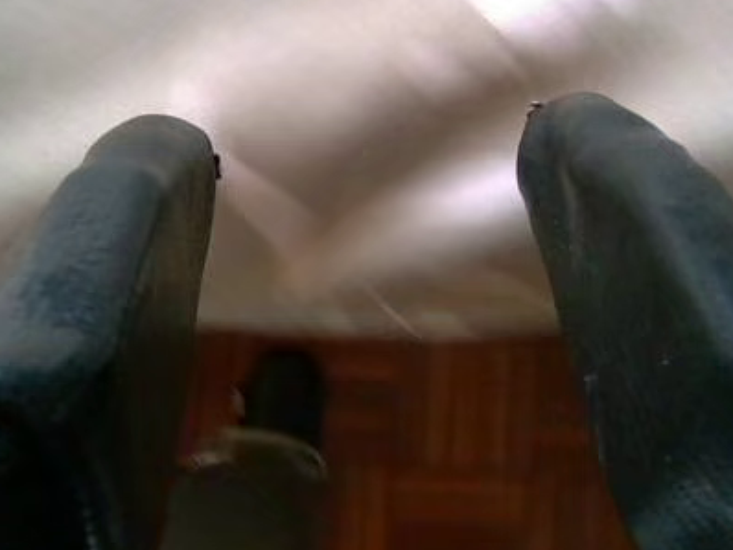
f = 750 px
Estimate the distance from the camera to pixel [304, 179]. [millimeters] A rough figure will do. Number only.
119
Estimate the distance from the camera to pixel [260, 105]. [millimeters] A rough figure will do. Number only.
112
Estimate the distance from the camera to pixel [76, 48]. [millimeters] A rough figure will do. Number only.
108
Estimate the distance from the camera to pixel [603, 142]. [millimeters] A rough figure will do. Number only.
78
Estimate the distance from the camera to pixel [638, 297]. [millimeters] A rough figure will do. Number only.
66
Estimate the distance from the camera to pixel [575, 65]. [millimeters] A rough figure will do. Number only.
115
